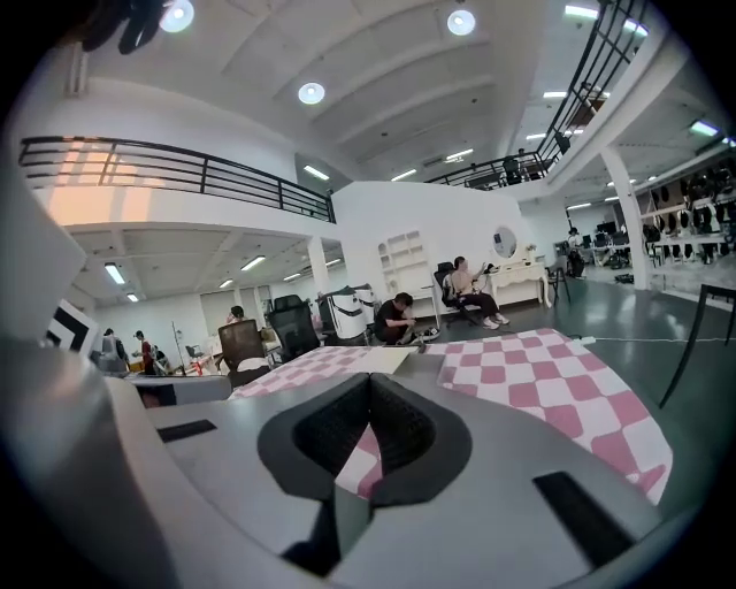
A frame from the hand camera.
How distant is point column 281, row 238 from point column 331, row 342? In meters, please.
The distance is about 2.563 m.
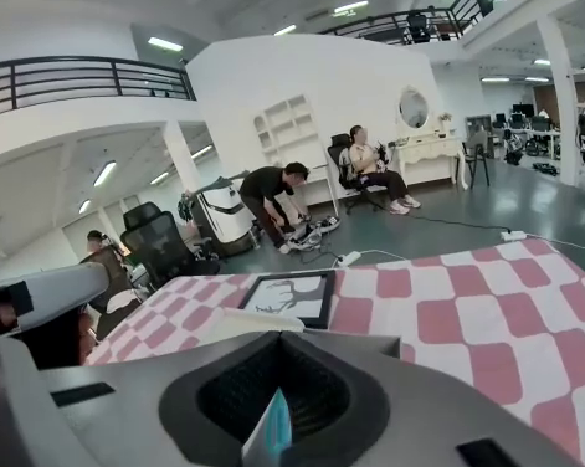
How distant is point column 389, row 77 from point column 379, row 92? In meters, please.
The distance is about 0.286 m.
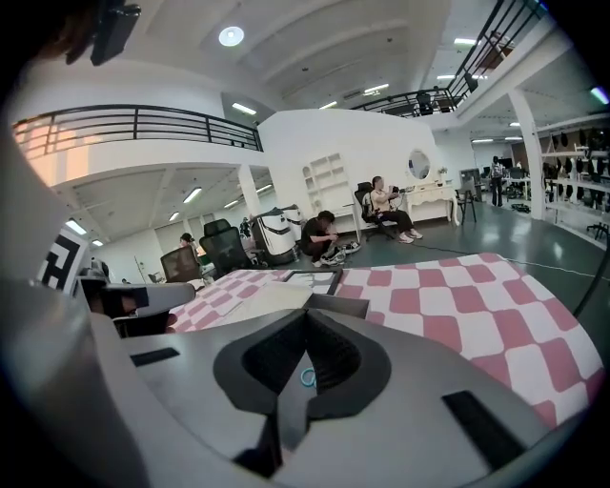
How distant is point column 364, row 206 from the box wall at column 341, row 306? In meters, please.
The distance is about 2.553 m.
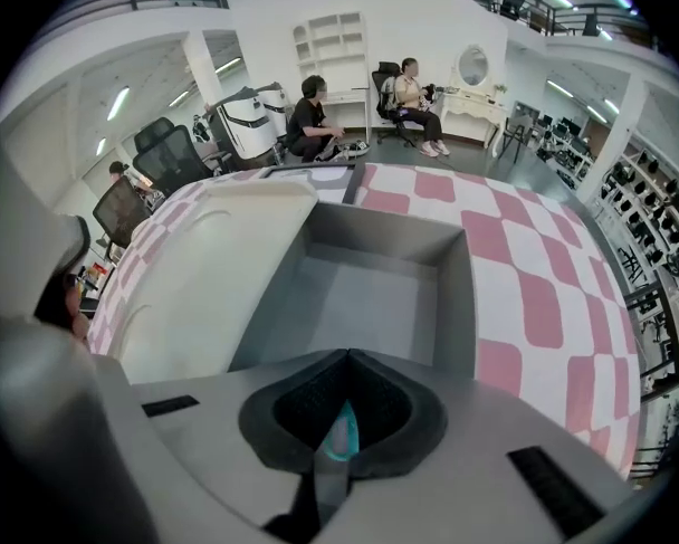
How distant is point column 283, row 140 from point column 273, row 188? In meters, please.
The distance is about 2.913 m.
